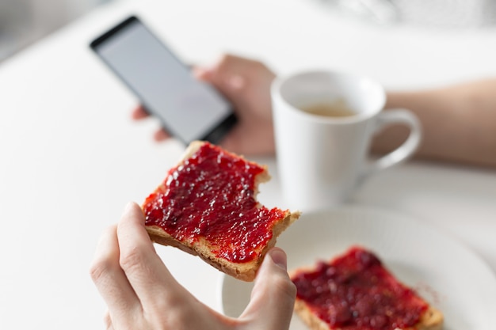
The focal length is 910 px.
> camera to the bread slice @ 216,210 distance pls
In cm, please. Just the number.
55.7
> Which sits closer to the camera, the point at 345,13 or the point at 353,153, in this frame?
point at 353,153
> At what distance from the camera does the smartphone @ 165,84 appear (cm)? Just the number.
74.3
